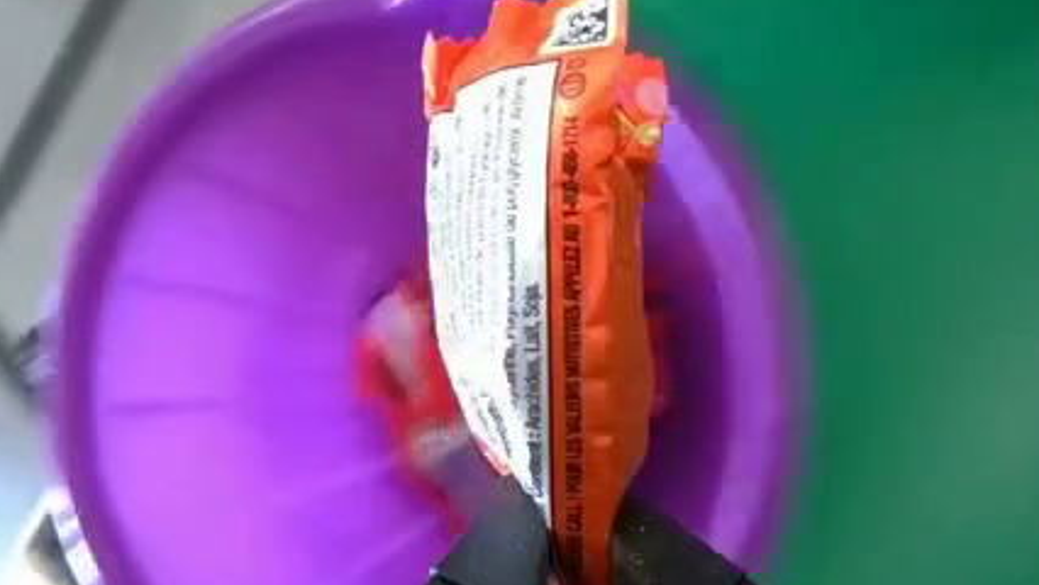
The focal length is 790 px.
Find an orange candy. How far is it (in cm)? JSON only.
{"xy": [537, 274], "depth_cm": 8.4}
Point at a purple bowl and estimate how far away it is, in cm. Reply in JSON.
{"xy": [232, 393], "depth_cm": 22.8}
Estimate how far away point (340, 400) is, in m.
0.269
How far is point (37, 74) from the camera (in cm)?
145.4
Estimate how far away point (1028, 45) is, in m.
0.236
